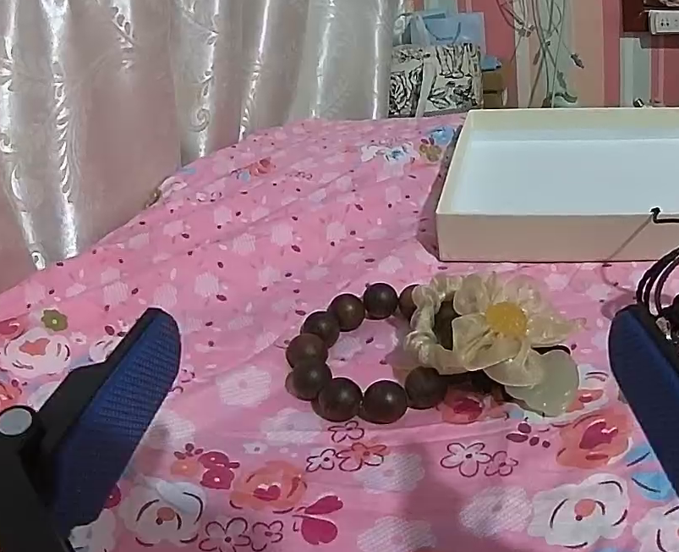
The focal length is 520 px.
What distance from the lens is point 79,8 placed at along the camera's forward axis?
0.345 meters

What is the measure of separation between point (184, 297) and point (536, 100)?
1.239 m

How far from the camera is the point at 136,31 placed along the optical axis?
39.9cm

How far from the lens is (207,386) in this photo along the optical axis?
0.832 feet

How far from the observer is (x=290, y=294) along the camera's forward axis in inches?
12.66

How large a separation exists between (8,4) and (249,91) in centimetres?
41.1

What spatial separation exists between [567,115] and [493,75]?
0.661m

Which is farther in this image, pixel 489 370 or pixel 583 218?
pixel 583 218

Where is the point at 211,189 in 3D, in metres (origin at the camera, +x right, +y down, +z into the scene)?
(-0.121, -0.078, 0.480)

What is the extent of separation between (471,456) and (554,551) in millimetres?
56

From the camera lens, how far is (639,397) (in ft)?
0.291

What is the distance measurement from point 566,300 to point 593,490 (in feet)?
0.428

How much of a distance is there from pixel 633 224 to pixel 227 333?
24.6cm

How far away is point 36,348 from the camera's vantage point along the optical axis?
10.69 inches

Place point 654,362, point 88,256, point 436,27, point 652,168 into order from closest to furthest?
1. point 654,362
2. point 88,256
3. point 652,168
4. point 436,27

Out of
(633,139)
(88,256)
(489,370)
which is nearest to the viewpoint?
(489,370)

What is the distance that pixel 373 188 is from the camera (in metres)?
0.422

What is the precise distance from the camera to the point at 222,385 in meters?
0.255

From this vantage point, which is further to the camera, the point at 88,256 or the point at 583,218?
the point at 88,256

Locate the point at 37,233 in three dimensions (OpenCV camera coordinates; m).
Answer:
(-0.268, -0.025, 0.408)

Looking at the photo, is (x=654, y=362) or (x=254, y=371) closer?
(x=654, y=362)

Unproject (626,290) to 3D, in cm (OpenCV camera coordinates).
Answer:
(16.3, 1.5, 26.9)

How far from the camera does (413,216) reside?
38.3 centimetres
